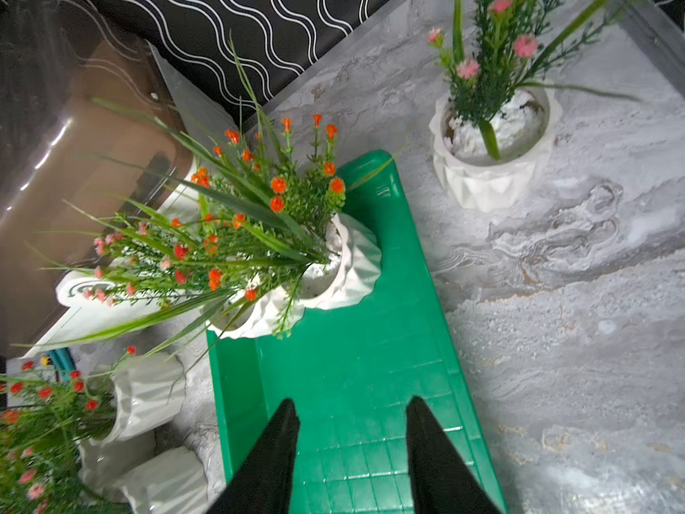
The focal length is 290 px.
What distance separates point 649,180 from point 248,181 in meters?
0.309

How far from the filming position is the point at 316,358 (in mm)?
325

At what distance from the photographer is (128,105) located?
0.225 meters

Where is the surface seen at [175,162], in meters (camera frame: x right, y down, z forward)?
(-0.142, -0.075, 0.251)

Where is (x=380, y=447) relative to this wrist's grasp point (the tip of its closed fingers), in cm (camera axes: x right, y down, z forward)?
(3.3, 12.5, 18.7)

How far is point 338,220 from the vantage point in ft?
0.797

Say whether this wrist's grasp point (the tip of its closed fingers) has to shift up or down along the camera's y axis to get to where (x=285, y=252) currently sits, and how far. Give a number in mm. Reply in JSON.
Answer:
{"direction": "up", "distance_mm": 52}

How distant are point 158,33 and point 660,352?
21.51 inches

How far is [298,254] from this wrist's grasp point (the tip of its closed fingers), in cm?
13.6

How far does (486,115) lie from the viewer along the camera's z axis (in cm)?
18.4

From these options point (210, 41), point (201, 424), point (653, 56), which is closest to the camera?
point (653, 56)

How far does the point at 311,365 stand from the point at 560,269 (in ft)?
0.852

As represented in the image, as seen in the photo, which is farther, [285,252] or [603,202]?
[603,202]

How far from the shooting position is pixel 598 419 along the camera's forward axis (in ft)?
0.712

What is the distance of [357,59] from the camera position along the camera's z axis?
350 mm

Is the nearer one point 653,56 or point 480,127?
point 480,127

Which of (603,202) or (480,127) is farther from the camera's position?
(603,202)

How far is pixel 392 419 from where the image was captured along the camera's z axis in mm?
281

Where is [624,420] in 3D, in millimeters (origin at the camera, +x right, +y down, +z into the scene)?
(215, 116, 211)

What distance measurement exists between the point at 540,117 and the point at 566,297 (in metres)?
0.139

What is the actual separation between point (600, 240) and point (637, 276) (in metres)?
0.035

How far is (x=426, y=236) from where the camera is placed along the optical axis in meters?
0.290

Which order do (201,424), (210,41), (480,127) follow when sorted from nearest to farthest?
(480,127), (210,41), (201,424)

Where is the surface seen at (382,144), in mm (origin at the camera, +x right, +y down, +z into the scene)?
(46, -119, 323)

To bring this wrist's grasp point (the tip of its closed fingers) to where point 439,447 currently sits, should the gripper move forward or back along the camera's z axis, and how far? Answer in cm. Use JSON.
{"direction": "back", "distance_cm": 2.7}

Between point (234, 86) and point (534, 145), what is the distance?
375 mm

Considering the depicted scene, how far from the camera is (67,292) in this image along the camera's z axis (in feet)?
0.928
